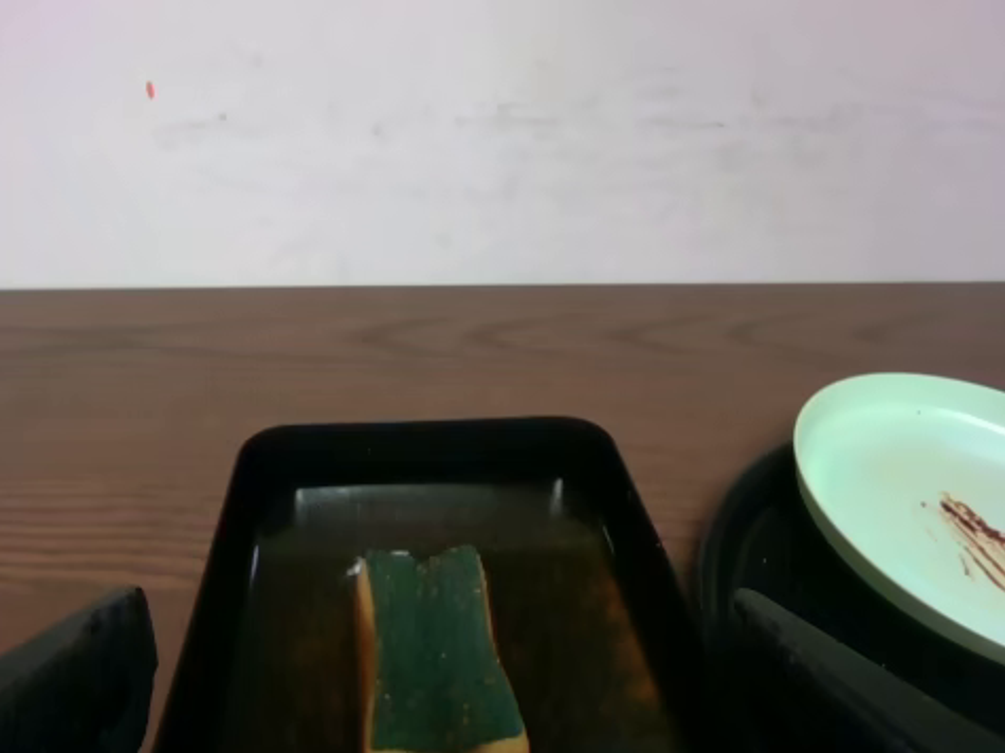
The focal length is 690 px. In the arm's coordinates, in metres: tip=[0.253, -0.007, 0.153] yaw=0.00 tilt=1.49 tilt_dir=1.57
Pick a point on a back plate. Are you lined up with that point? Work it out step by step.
Back plate: pixel (959, 531)
Going straight down, the gripper lands: below the picture
Error right in the picture ≈ 0.248 m
Error up in the picture ≈ 0.176 m
Picture right, in the arm's axes = (cos(yaw), sin(yaw)) = (cos(0.00), sin(0.00)) = (1.000, 0.000)
Picture up, in the arm's axes = (-sin(yaw), cos(yaw)) = (0.000, 1.000)
Move = error right × picture right + error up × picture up = 0.248 × (1.000, 0.000) + 0.176 × (0.000, 1.000) = (0.248, 0.176) m
Goal = tip + move = (0.253, -0.007) + (0.248, 0.176) = (0.501, 0.169) m
Distance to move = √(0.248² + 0.176²) = 0.304 m
Lined up (within 0.02 m)? 0.304 ≥ 0.02, so no
